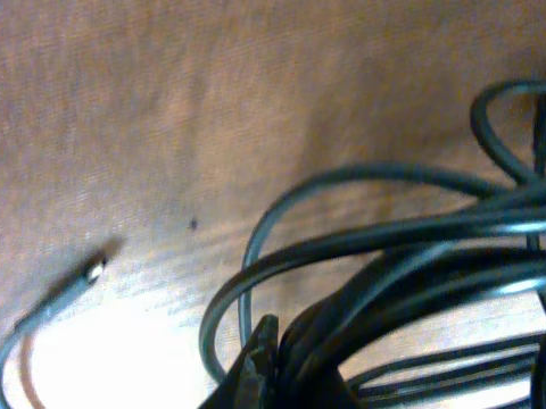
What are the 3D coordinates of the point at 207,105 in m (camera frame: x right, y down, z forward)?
(-0.022, -0.034, 0.128)

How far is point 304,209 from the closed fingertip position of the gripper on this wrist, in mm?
51

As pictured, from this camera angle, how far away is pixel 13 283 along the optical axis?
0.496 feet

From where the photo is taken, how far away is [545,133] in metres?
0.121

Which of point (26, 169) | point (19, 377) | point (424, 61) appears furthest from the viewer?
point (19, 377)

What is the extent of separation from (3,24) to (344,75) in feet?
0.375

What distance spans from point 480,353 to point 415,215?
0.065m

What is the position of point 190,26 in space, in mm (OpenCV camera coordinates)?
(-27, -58, 122)

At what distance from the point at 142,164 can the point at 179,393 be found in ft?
0.321

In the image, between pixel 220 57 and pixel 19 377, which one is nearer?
pixel 220 57

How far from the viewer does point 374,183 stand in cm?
13.0

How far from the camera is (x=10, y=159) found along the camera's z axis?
0.139 m

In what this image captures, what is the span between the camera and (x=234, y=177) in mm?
133

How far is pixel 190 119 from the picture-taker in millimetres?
130

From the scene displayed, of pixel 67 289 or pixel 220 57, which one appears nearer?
pixel 220 57

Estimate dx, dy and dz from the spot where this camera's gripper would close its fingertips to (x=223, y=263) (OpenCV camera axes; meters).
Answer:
(-0.023, -0.012, 0.047)

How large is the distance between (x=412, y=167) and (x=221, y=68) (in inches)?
2.86

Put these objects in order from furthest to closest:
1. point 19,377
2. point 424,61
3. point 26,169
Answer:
point 19,377, point 26,169, point 424,61

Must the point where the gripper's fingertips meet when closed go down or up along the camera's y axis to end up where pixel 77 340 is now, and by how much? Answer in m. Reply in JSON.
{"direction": "down", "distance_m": 0.022}

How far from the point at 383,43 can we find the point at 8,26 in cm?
12.4

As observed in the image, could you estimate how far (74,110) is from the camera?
0.434 feet

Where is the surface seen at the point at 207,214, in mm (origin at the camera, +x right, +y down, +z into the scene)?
(-24, 4, 137)

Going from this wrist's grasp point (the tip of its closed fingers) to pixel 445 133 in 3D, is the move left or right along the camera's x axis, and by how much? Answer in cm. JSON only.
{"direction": "right", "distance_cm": 5.4}

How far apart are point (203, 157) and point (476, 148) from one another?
0.096 meters

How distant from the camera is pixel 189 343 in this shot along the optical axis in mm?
152

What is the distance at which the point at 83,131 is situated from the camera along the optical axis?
13.4cm
